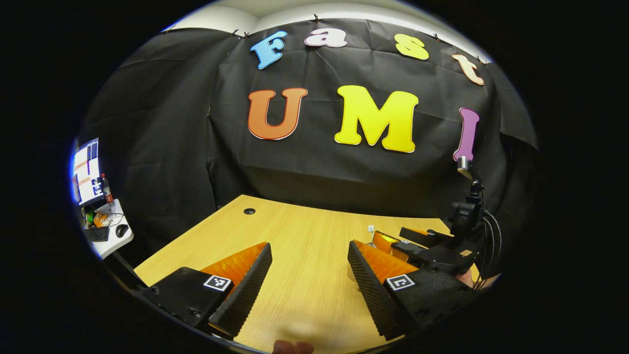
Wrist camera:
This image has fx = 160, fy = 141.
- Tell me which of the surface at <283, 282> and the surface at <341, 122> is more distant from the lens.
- The surface at <341, 122> is the farther one.
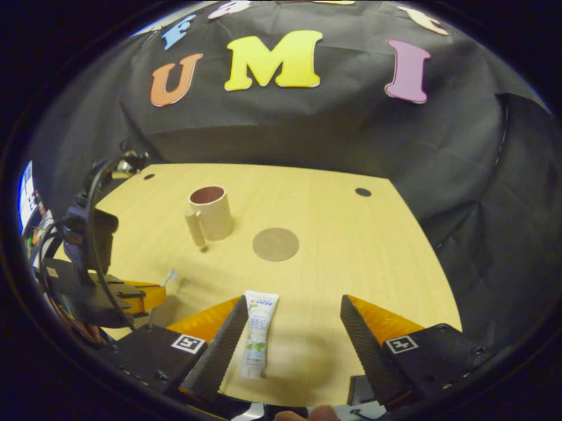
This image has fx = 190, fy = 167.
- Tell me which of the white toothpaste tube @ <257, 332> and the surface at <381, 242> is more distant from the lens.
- The surface at <381, 242> is the farther one.
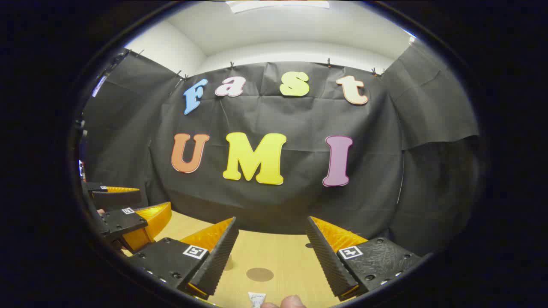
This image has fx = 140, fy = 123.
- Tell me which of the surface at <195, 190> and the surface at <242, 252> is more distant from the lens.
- The surface at <195, 190> is the farther one.
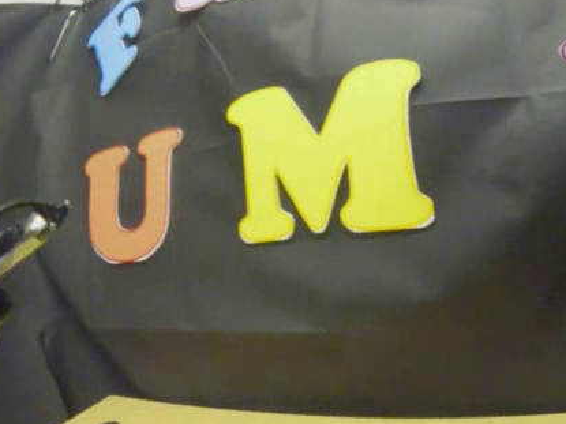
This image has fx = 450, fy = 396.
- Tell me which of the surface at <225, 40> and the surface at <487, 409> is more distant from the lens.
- The surface at <225, 40> is the farther one.
